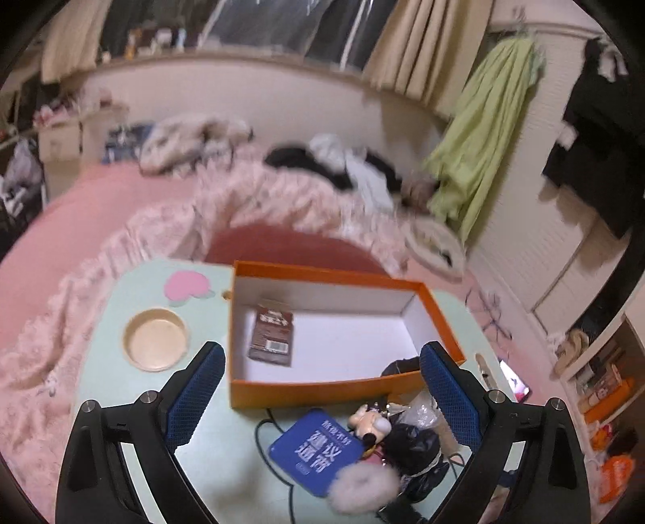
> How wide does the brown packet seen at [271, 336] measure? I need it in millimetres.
That'd be about 42 millimetres.
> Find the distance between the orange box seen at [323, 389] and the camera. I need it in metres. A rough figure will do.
0.18 metres, roughly.
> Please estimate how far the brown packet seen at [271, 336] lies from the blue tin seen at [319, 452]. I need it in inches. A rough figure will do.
About 5 inches.
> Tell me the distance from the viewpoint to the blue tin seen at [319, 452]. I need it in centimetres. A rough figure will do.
17 centimetres or so.
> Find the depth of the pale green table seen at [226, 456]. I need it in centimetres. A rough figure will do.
I'd estimate 16 centimetres.
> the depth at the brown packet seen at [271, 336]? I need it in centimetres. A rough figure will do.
24 centimetres.
